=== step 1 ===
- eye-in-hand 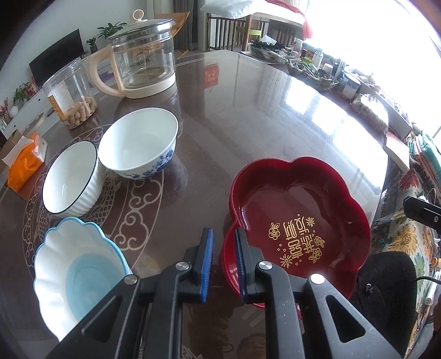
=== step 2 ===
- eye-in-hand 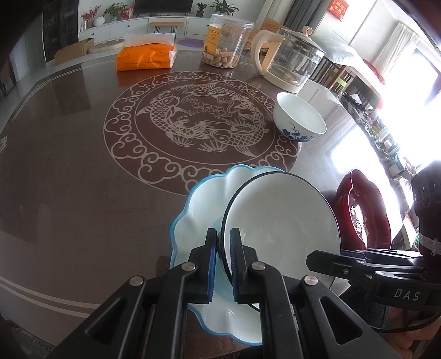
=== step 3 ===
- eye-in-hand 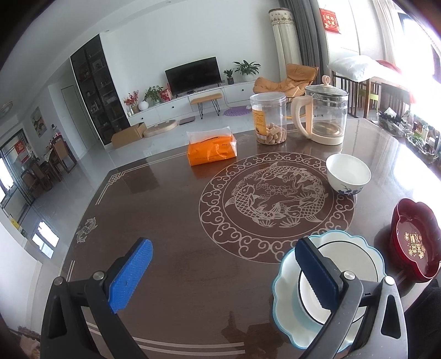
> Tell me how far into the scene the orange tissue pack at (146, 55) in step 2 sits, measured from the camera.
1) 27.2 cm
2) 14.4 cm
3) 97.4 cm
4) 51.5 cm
1)
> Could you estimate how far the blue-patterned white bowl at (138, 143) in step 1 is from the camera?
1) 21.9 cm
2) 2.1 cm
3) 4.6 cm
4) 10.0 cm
1)
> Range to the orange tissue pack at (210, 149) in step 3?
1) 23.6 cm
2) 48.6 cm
2)
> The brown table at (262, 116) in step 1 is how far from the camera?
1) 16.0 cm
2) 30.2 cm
2)
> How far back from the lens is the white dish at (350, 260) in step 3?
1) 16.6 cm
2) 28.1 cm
1)
